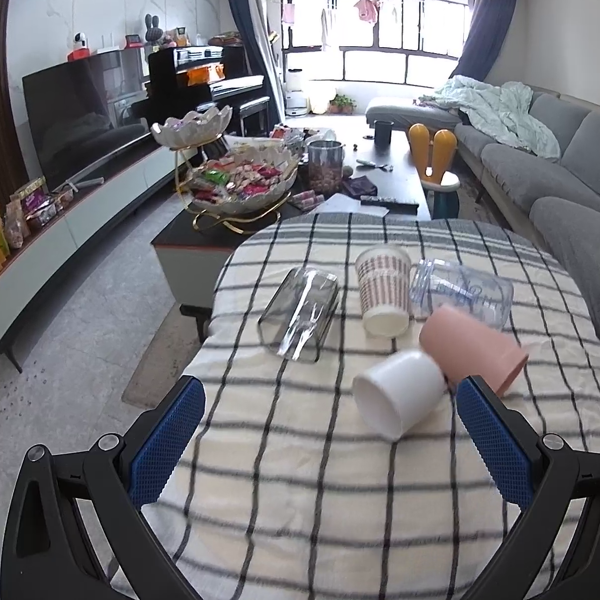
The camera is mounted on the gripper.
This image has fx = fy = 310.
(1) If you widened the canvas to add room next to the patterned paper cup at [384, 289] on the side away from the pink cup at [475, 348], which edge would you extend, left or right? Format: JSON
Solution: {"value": "left"}
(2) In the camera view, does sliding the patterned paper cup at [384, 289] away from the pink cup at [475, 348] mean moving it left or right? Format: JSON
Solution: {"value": "left"}
